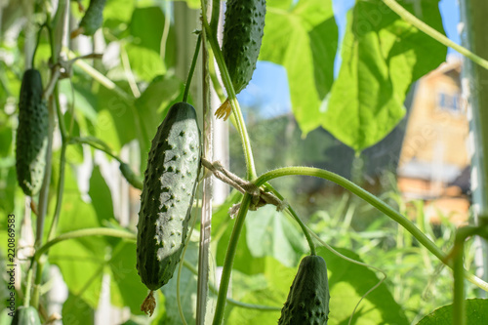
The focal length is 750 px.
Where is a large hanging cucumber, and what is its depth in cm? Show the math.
Location: (168, 196)
Endpoints: (148, 311), (183, 102)
Apparent size = sqrt((183 - 148)^2 + (311 - 102)^2) = 212 px
Physical size ≈ 12.3 cm
Depth = focal length * physical size / apparent size = 750 * 12.3 / 212 = 43.5 cm
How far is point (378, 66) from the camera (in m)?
0.651
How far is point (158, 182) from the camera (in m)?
0.438
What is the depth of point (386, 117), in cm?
65.4
